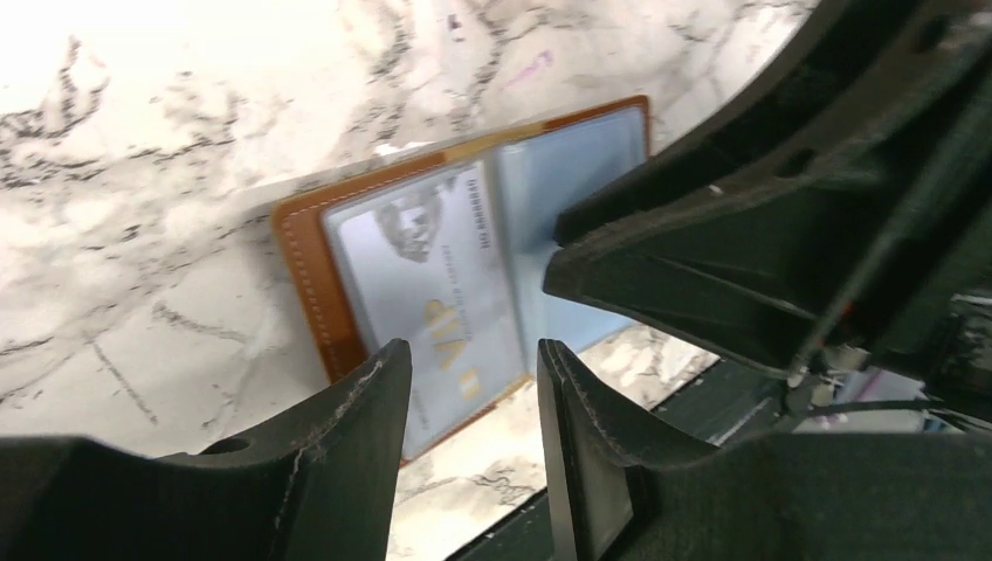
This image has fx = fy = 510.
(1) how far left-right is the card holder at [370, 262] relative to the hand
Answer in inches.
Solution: Close to 1.3 in to the left.
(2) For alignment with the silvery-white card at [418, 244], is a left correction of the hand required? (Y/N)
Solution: Y.
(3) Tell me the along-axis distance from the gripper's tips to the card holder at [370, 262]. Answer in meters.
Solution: 0.023 m along the approach axis.
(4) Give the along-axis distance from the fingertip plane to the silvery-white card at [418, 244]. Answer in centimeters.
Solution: The silvery-white card at [418, 244]: 3.3 cm.
